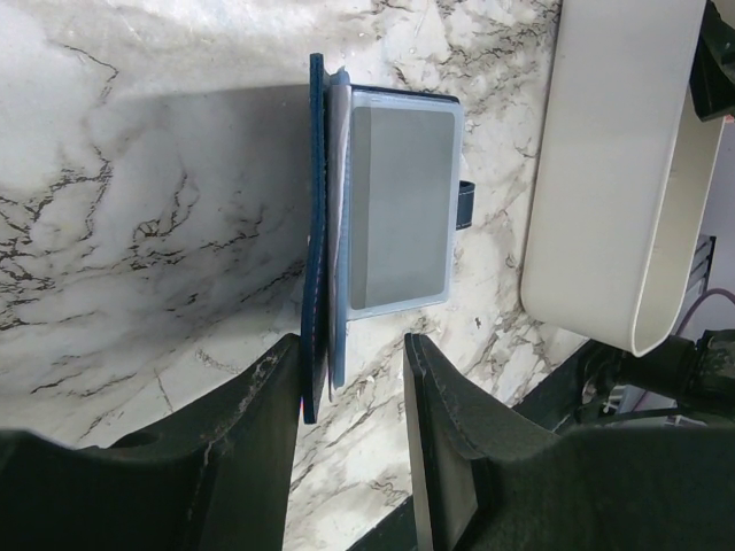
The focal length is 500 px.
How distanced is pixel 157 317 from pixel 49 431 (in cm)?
4.6

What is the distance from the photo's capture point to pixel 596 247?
0.966 feet

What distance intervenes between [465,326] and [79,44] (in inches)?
9.38

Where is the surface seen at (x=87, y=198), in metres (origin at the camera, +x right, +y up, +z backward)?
(-0.082, 0.023, -0.148)

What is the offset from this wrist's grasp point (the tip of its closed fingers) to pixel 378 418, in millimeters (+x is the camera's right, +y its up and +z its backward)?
(9, -56, -117)

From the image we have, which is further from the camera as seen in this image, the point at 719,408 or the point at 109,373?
the point at 719,408

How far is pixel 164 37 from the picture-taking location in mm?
152

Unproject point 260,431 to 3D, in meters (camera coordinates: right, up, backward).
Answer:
(-0.020, -0.028, -0.091)

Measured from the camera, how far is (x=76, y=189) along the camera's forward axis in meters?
0.145

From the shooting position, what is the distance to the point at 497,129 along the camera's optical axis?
284 mm

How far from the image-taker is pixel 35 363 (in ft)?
0.484

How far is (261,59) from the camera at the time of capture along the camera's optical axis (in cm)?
17.5

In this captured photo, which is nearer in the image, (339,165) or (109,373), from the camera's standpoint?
(339,165)

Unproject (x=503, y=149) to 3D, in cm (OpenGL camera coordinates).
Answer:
(8.0, 7.4, -29.2)

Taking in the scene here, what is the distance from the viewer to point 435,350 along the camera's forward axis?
124 millimetres

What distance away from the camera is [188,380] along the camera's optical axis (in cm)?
18.4

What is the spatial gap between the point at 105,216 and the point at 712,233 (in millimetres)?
785

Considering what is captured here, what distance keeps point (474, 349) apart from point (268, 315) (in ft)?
0.543

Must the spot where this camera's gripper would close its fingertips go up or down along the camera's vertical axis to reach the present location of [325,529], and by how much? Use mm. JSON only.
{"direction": "down", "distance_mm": 112}

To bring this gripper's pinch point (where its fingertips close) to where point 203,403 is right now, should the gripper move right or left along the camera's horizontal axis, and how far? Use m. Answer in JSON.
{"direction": "left", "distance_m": 0.026}

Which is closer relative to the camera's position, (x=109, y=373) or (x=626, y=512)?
(x=626, y=512)

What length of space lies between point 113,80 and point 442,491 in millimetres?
142

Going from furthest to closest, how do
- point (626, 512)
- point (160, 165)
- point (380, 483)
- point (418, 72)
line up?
point (380, 483), point (418, 72), point (160, 165), point (626, 512)

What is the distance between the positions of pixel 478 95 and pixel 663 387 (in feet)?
1.210

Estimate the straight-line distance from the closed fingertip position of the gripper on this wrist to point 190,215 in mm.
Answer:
73

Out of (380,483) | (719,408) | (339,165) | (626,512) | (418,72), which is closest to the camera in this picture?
(626,512)

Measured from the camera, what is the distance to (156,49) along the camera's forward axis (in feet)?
0.496
